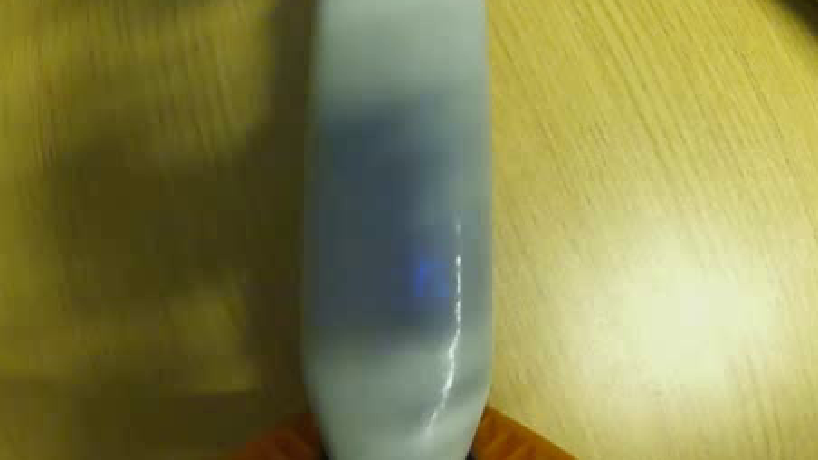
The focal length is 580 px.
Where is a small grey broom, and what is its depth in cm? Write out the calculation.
Position in the image: (399, 174)
Endpoints: (303, 330), (491, 332)
Apparent size = sqrt((491 - 303)**2 + (332 - 330)**2) = 188 px
Physical size ~ 3.3 cm
Depth = focal length * physical size / apparent size = 580 * 3.3 / 188 = 10.2 cm
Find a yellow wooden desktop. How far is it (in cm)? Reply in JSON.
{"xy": [102, 64], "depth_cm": 16.3}
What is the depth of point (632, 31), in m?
0.157
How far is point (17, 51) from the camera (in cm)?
16.5
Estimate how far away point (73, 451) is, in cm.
14.3
